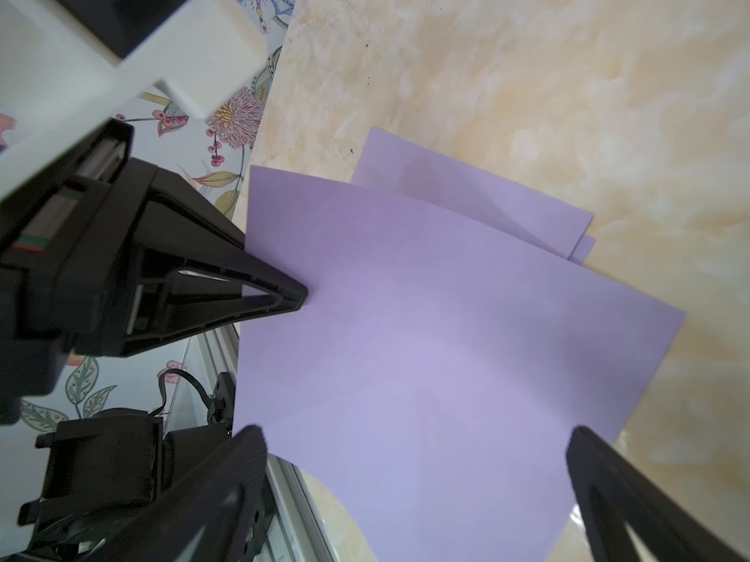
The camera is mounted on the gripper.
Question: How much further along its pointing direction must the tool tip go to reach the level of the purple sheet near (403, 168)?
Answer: 17.9 centimeters

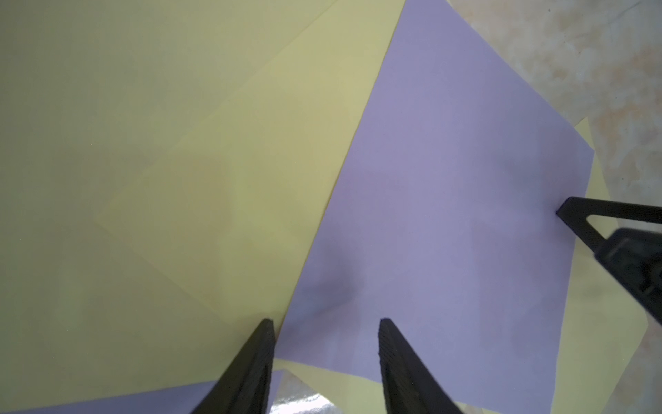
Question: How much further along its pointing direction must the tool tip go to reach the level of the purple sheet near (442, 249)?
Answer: 4.2 centimeters

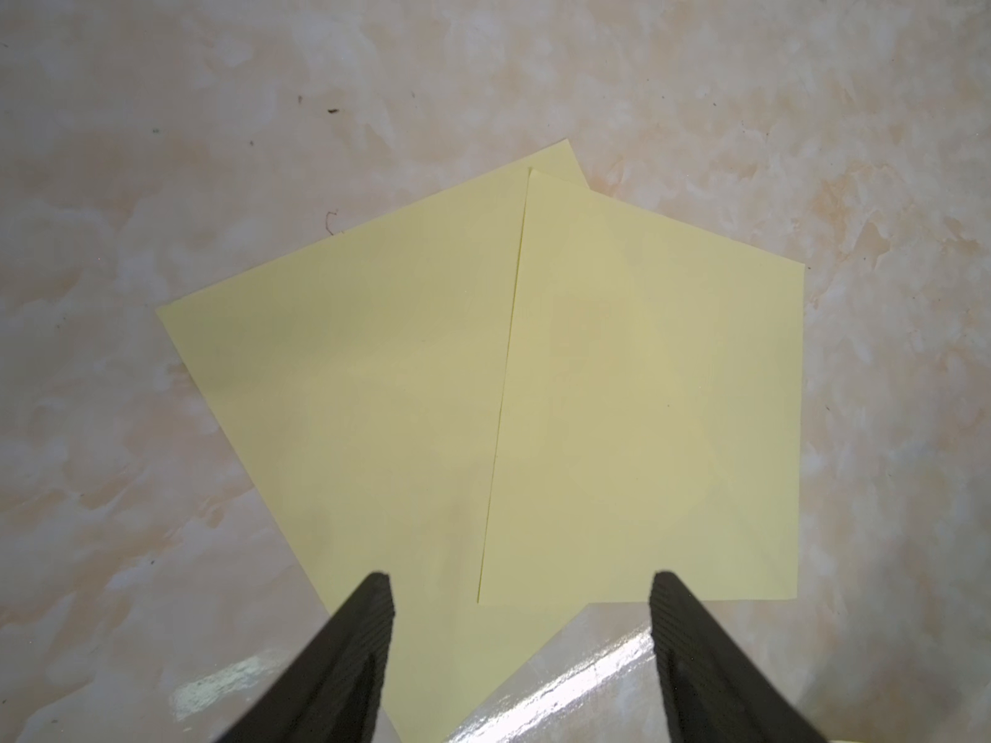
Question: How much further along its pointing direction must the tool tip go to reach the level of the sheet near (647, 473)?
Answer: 11.0 centimeters

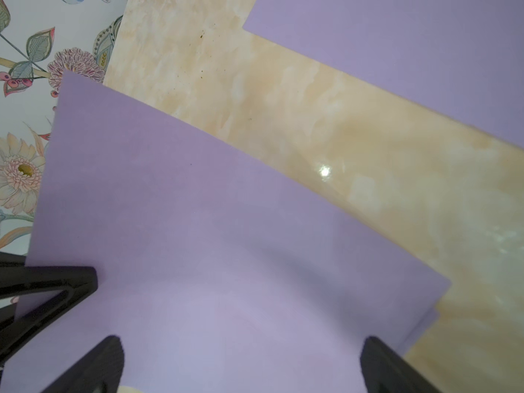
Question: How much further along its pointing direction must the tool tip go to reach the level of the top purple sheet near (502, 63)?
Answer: 5.2 centimeters

